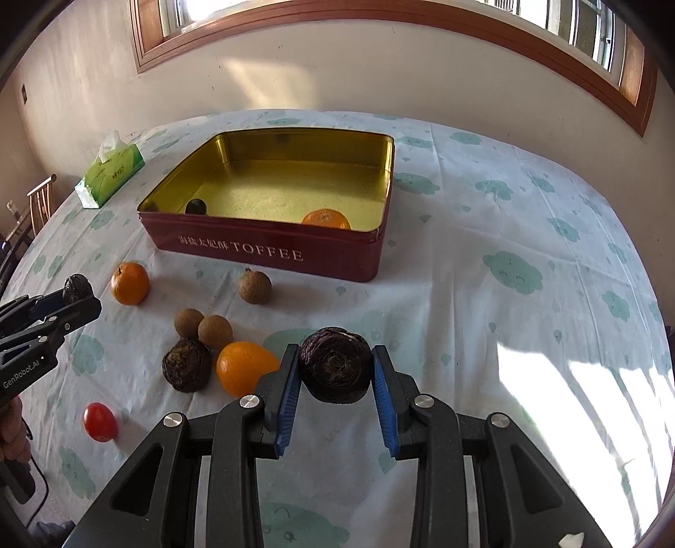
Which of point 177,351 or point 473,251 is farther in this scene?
point 473,251

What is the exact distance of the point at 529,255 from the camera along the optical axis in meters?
0.215

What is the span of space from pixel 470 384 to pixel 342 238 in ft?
0.428

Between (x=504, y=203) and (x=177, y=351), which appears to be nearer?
(x=177, y=351)

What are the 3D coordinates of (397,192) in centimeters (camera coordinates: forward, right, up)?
(26.7, 6.7, 10.4)

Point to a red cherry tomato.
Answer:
(100, 422)

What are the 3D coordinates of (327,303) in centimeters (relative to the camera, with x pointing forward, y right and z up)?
(18.8, -0.6, -1.2)

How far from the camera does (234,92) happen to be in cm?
53.6

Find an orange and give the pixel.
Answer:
(326, 219)

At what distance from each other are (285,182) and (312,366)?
9.32 inches

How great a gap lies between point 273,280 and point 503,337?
18.7 cm

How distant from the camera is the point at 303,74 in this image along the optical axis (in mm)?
472

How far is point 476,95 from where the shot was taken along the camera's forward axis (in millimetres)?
399

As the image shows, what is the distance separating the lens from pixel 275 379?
9.4 cm

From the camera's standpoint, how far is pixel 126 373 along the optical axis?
150 millimetres

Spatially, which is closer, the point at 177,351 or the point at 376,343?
the point at 177,351

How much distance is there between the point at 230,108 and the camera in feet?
1.903

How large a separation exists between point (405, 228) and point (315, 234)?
0.337ft

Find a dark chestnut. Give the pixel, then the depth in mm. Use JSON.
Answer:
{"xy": [196, 207], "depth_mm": 230}

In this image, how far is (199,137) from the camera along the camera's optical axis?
16.05 inches
